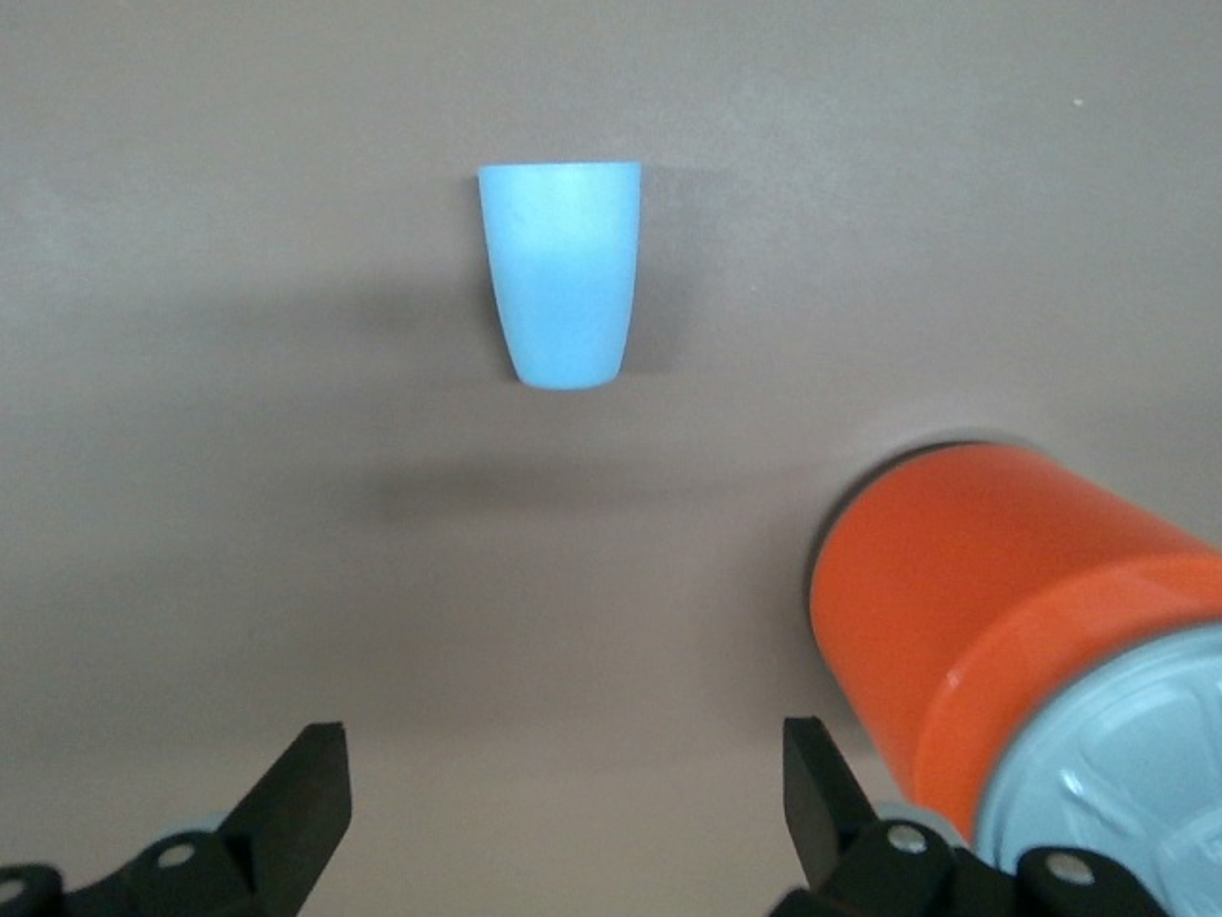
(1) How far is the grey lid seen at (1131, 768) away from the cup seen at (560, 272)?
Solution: 29.4 cm
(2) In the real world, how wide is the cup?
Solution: 7.0 cm
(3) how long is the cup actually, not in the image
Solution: 10.5 cm
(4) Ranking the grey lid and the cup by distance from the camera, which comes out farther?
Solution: the cup
